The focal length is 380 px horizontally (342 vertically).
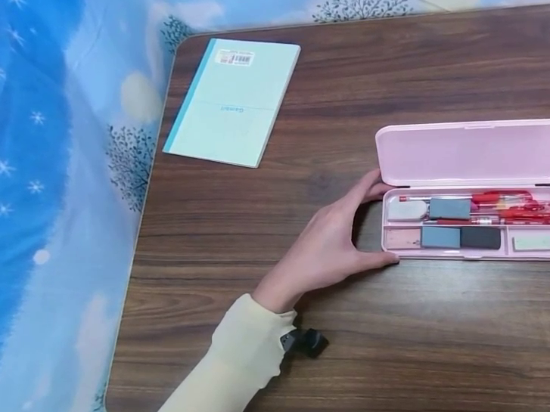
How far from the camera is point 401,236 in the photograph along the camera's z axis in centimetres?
41.5

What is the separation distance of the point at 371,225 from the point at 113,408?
38.0 cm

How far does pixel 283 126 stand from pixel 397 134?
7.66 inches

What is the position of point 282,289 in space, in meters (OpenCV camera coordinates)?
(0.008, 0.088, 0.361)

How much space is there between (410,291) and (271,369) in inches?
6.69

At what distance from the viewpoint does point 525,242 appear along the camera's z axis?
0.36 metres

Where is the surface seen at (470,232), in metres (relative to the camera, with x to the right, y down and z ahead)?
(0.215, 0.032, 0.383)

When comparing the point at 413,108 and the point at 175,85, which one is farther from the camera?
the point at 175,85

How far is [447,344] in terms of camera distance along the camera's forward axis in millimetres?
371

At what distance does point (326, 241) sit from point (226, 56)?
0.38 metres

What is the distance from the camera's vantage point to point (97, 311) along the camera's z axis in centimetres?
48.7

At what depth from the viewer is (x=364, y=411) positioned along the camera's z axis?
0.38 m

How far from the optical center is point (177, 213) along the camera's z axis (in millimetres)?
542

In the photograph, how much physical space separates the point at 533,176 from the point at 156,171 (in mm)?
485

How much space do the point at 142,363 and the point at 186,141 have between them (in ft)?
1.04

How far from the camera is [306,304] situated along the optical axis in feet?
1.45

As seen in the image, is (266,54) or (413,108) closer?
(413,108)

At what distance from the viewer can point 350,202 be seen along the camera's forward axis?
38.3 cm

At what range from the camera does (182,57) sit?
62.6 cm

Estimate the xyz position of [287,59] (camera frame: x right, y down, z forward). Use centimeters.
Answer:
(2.1, -23.1, 55.9)
